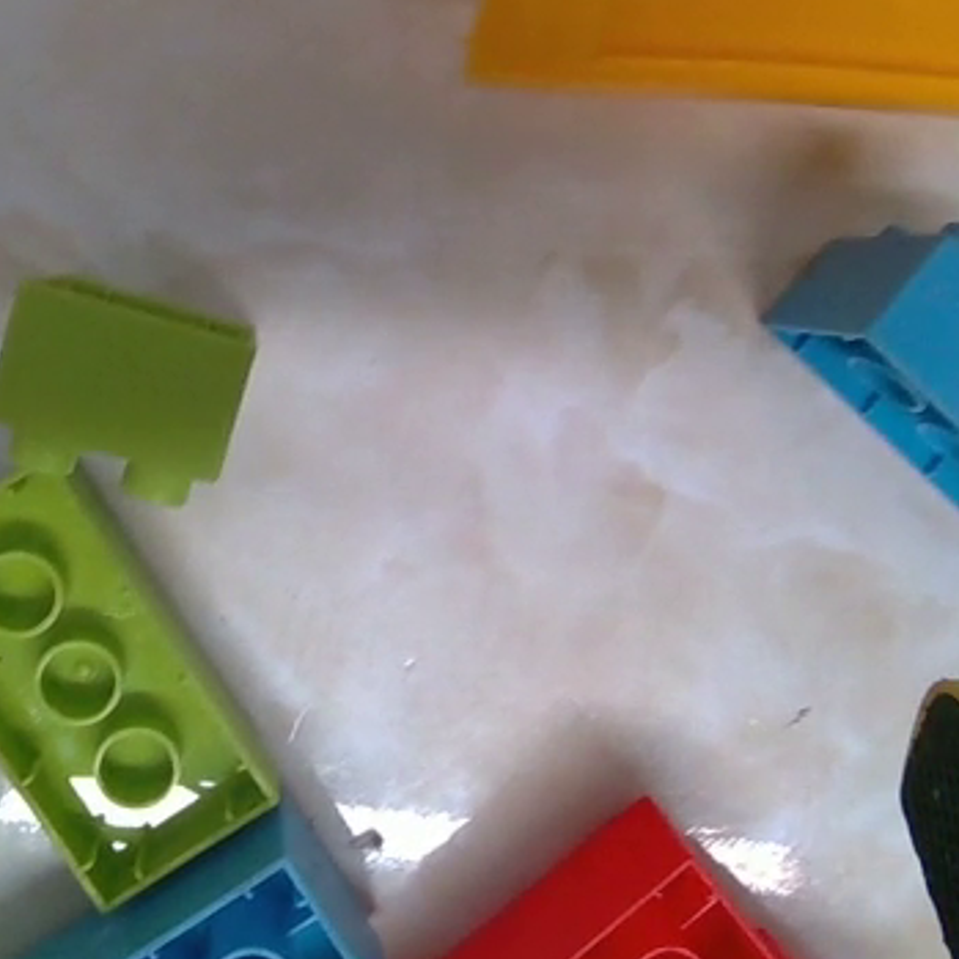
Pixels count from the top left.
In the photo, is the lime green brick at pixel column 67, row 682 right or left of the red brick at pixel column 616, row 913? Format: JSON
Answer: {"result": "left"}
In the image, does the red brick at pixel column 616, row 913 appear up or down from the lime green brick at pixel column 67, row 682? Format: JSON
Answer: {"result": "down"}
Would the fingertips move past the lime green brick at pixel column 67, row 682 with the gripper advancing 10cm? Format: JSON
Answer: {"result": true}
